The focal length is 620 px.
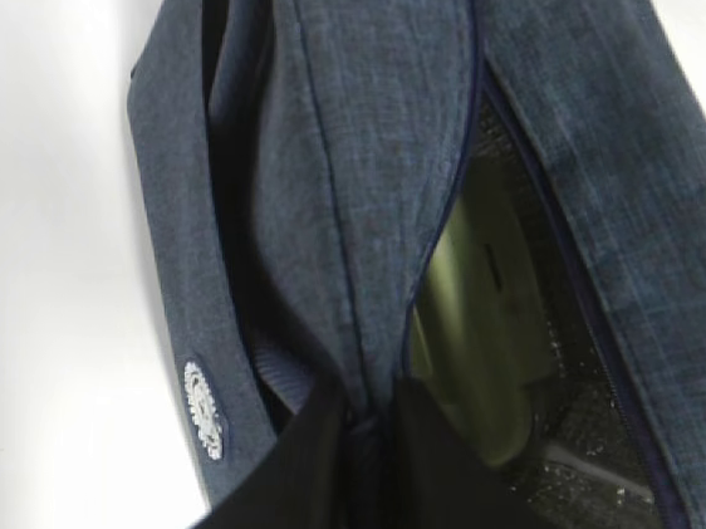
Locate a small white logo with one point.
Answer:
(202,407)

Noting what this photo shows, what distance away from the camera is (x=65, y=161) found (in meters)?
0.30

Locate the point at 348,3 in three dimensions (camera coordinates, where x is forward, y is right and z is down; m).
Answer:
(0.112, -0.001, -0.048)

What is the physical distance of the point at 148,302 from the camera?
296 mm

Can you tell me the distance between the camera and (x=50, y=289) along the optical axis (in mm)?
287

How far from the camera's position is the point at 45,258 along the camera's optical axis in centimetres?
28.9

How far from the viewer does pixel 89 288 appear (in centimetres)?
29.1

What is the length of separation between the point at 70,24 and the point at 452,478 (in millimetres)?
307

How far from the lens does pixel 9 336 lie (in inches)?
11.06

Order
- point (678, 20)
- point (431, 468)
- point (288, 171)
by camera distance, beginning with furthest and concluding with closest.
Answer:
point (678, 20) > point (288, 171) > point (431, 468)

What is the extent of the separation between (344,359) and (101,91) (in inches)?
10.09

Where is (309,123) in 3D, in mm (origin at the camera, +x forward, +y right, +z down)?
(107, -8, -24)

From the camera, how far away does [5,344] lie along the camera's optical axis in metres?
0.28

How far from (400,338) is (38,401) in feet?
0.76

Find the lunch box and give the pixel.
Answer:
[488, 341]

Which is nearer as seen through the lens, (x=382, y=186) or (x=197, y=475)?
(x=382, y=186)

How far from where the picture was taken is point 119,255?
0.30m

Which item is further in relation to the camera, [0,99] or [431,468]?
[0,99]

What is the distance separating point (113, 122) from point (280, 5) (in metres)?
0.22
